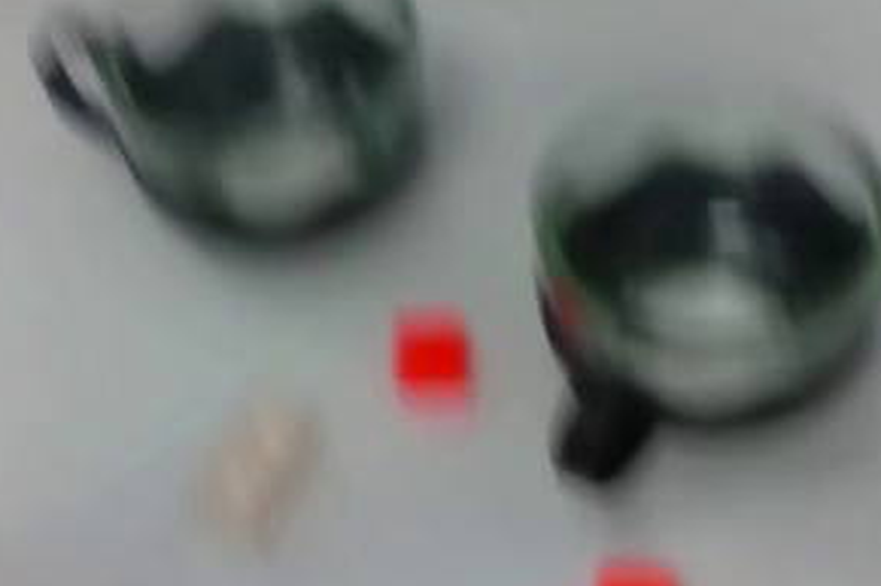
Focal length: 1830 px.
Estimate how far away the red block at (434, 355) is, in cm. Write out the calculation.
Physical size ~ 2.1 cm
Edge pixels: (434, 314), (434, 399)
Size in the image = 399 - 314 = 85 px
Depth = focal length * physical size / size in the image = 1830 * 2.1 / 85 = 45.2 cm
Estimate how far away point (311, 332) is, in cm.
44.8
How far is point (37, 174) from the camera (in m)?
0.49
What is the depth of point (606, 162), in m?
0.41
